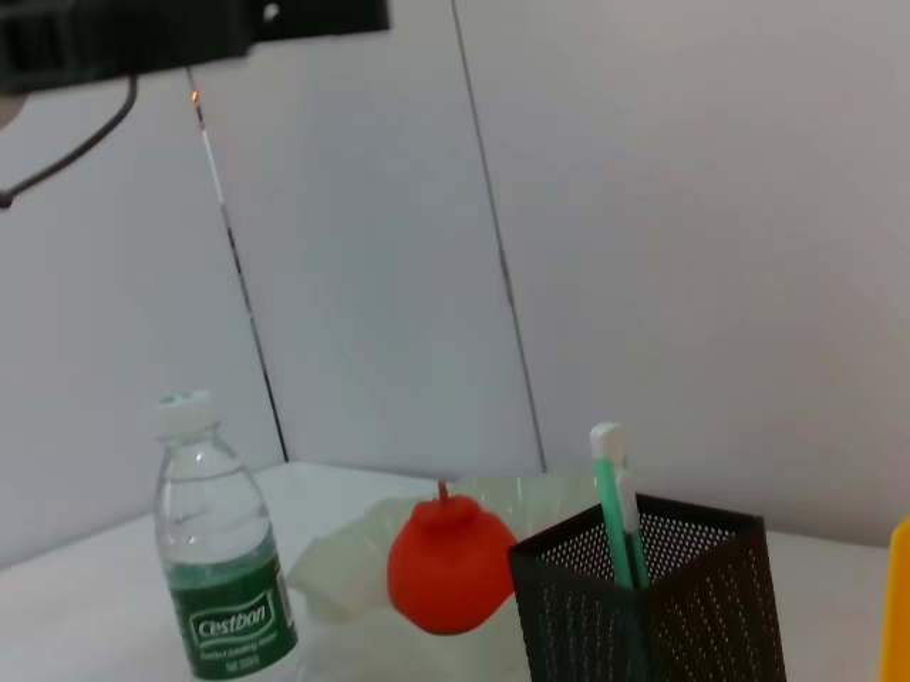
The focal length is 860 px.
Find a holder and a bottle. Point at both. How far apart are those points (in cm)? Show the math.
Holder: pixel (703, 624), depth ~ 30.8 cm
Bottle: pixel (213, 526), depth ~ 45.9 cm
Difference in the image plane ~ 21.7 cm
Depth difference = 45.9 - 30.8 = 15.1 cm
Total distance = sqrt(difference in the image plane**2 + depth difference**2) = sqrt(21.7**2 + 15.1**2) = 26.4 cm
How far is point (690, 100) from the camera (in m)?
0.564
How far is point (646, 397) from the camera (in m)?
0.648
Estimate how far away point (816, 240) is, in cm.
53.0
